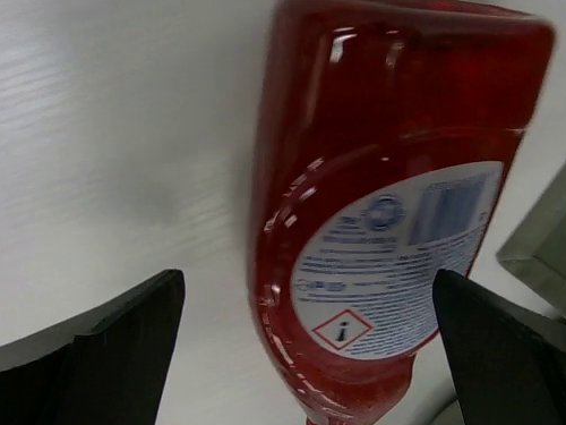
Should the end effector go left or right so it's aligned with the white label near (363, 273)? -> Right.
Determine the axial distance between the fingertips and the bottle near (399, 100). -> 13 millimetres.
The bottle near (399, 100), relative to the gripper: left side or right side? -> Right.
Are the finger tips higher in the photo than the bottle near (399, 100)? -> No.
